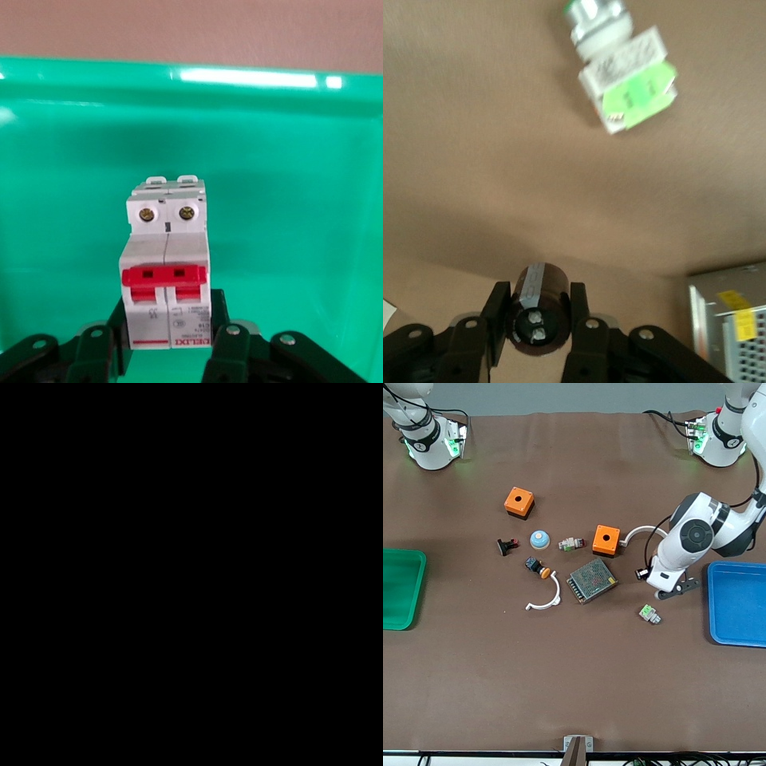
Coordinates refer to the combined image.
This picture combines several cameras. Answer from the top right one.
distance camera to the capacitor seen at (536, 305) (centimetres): 13.3
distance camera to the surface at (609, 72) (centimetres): 13.7
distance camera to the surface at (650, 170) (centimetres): 18.5
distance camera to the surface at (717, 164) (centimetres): 18.7
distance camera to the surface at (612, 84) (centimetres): 13.9
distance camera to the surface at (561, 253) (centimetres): 19.6
